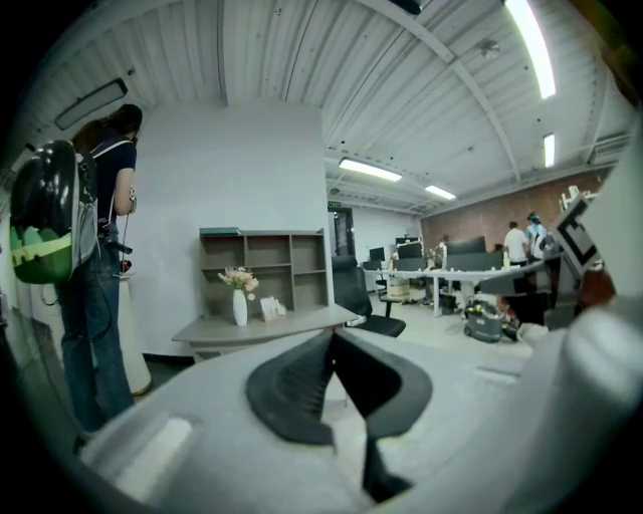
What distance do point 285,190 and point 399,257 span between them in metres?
2.543

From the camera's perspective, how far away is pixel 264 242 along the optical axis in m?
1.092

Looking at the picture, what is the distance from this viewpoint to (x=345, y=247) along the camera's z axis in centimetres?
433.4

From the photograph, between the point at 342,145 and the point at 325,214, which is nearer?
the point at 325,214

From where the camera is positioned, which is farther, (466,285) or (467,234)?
(467,234)

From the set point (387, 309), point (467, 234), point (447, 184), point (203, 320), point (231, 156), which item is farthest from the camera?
point (467, 234)

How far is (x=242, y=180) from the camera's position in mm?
1046

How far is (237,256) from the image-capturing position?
1.010 meters

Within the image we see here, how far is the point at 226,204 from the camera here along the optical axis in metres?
0.999

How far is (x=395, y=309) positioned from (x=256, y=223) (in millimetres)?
2870

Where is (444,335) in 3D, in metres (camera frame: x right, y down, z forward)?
(1.494, 1.028, 1.501)

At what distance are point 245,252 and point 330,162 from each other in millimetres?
2093

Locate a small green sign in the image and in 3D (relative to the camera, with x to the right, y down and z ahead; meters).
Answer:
[334,205], at (0.184, -1.208, 3.576)

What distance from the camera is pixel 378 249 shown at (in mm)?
3558

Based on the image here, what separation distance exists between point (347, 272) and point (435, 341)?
4.513 feet

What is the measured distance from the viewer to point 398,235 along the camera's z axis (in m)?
4.643

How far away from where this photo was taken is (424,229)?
475.4 centimetres

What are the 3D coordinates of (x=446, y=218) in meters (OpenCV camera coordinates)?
(3.818, -1.167, 4.030)
